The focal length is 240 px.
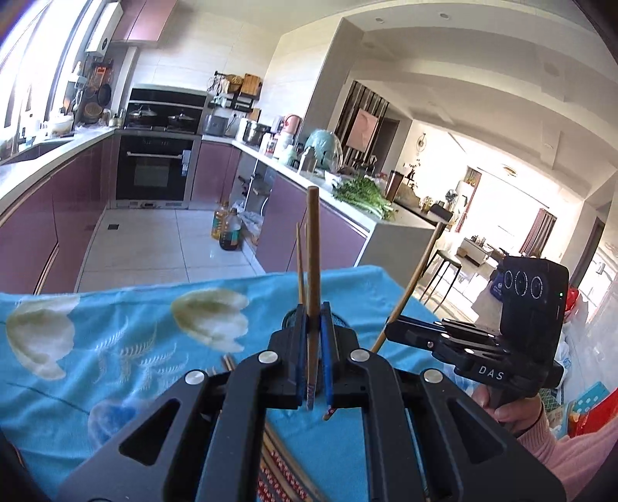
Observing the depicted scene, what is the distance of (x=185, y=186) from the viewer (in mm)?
2096

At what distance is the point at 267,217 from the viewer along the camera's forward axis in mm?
1568

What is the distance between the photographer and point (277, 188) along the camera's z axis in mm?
1446

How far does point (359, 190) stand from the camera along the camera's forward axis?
101.2 centimetres

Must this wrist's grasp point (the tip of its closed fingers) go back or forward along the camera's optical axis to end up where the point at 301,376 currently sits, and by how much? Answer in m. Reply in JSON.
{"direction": "back", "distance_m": 0.055}

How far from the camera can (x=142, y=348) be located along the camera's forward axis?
23.6 cm

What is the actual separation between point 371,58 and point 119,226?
3.311m

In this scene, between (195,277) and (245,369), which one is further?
(195,277)

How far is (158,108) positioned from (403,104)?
4094mm

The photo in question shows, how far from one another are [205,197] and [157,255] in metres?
0.999

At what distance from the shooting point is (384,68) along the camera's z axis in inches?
86.52

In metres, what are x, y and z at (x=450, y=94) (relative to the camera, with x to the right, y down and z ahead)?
(1.954, -2.182, 2.380)

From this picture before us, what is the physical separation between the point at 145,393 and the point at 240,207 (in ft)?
6.151

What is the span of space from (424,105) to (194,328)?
470.7cm

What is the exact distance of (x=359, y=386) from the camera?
69 mm

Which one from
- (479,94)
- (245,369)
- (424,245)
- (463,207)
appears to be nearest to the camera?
(245,369)

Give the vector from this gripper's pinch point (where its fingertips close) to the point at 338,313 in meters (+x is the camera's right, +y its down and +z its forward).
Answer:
(0.052, 0.091, 0.324)

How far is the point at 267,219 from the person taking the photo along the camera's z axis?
156.1 centimetres

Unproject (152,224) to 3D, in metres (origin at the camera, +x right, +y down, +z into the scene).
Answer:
(-1.422, -0.223, 1.781)

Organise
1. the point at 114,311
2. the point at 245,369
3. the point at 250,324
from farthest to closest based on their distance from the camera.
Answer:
the point at 250,324 → the point at 114,311 → the point at 245,369

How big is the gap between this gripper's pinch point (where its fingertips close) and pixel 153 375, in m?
0.244

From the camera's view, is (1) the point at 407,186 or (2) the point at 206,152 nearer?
(2) the point at 206,152

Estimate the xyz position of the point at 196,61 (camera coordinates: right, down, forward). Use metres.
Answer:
(-1.279, -2.083, 1.780)

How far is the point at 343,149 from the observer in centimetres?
358.0

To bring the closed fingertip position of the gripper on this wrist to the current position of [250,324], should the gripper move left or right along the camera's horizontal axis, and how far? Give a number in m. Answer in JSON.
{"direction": "left", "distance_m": 0.098}

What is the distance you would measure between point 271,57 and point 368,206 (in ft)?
8.573
